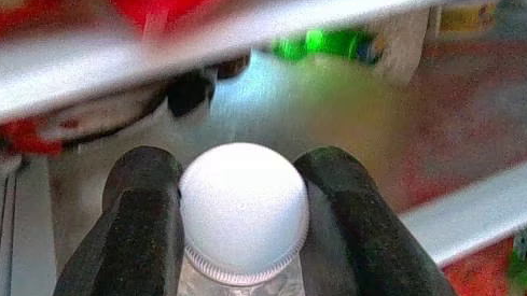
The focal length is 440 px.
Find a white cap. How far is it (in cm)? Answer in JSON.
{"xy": [244, 197], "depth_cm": 8.8}
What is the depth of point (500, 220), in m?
0.24
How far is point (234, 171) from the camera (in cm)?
9.1
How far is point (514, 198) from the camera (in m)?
0.25
